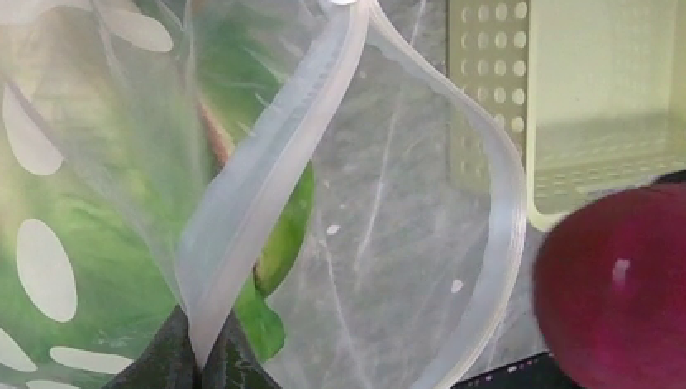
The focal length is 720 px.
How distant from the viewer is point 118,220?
0.199 meters

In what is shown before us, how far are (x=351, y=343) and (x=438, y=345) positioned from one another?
0.069 meters

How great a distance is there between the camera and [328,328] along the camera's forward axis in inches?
17.90

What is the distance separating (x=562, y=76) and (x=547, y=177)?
6.9cm

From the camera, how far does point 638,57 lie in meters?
0.536

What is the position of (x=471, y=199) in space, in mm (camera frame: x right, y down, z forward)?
(83, 4, 491)

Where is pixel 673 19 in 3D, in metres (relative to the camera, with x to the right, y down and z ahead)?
(0.228, -0.122, 0.543)

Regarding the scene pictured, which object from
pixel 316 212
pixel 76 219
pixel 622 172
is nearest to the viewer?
pixel 76 219

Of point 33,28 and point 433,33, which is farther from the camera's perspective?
point 433,33

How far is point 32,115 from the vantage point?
0.201 m

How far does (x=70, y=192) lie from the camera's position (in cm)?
20.0

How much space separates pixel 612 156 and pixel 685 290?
0.439m

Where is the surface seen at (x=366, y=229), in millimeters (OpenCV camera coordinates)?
(13, 22, 455)

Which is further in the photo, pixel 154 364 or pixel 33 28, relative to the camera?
pixel 33 28

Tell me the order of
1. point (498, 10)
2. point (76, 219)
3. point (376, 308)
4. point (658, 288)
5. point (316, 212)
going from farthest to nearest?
point (376, 308) > point (316, 212) > point (498, 10) > point (76, 219) > point (658, 288)

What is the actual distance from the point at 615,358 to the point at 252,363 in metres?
0.070

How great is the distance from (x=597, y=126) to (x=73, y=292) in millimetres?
421

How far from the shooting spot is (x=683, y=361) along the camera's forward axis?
12.5cm

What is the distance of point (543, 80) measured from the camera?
499 millimetres

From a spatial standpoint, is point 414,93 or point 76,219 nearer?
point 76,219

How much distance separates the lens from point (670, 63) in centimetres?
55.1

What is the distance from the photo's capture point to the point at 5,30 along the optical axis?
7.93 inches

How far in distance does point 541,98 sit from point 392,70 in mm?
116
